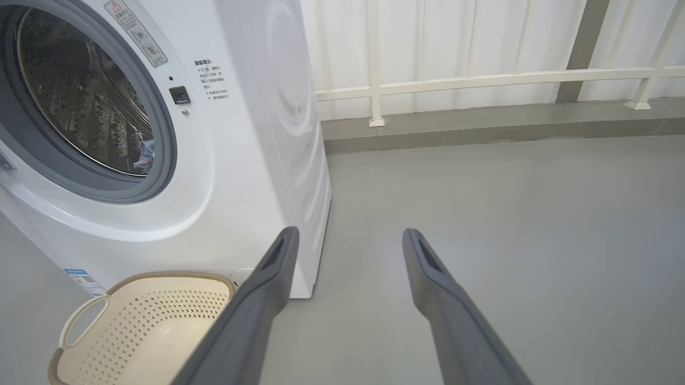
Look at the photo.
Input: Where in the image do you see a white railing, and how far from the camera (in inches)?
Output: (481, 80), 41.5 in
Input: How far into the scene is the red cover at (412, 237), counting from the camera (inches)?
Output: I can't spot any red cover.
